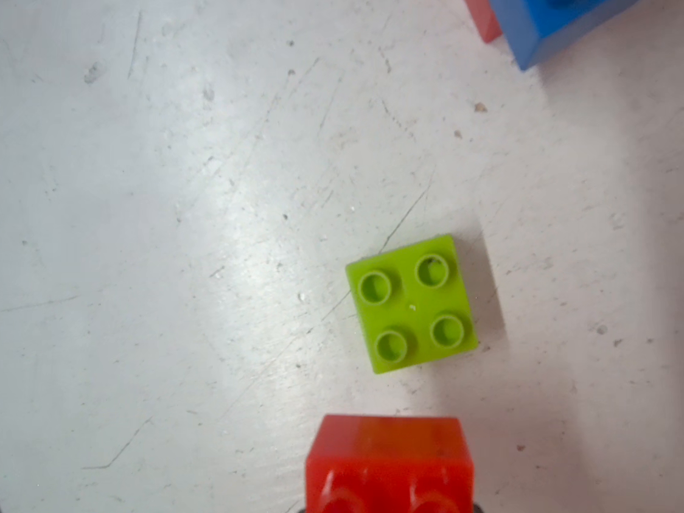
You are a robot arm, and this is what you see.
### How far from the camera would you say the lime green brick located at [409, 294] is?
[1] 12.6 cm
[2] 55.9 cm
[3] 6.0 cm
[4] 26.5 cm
[1]

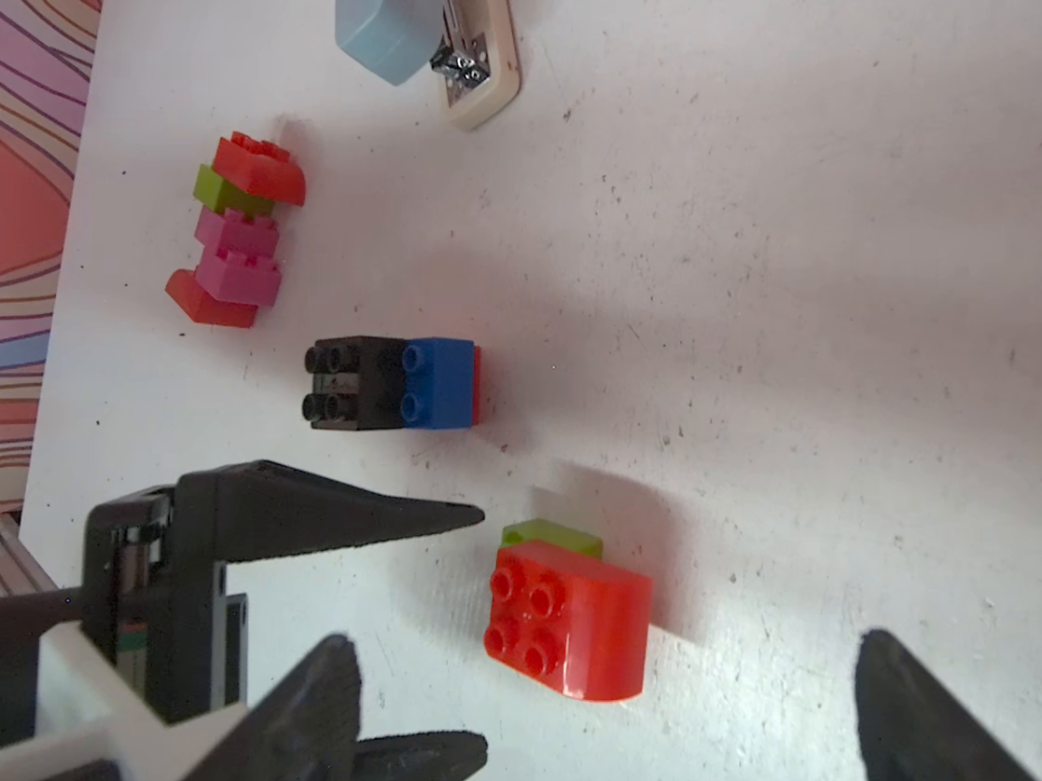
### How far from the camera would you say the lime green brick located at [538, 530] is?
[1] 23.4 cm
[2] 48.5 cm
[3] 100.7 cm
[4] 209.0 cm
[1]

